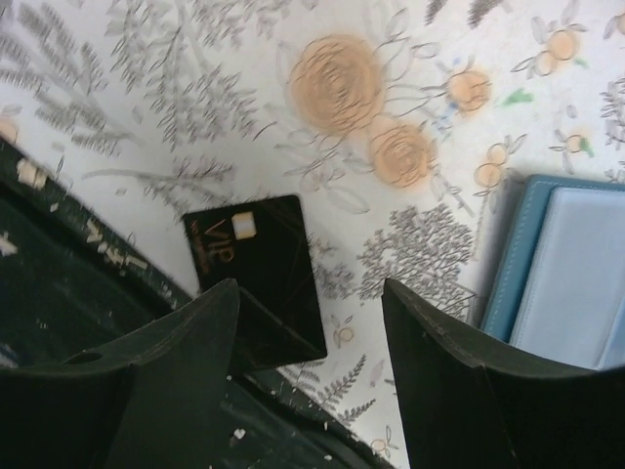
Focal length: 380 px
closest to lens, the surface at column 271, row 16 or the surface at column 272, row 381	The surface at column 271, row 16
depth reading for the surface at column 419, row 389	10 cm
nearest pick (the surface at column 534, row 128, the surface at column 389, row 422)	The surface at column 534, row 128
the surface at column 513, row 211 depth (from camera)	18 cm
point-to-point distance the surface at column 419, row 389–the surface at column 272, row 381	12 cm
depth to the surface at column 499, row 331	19 cm
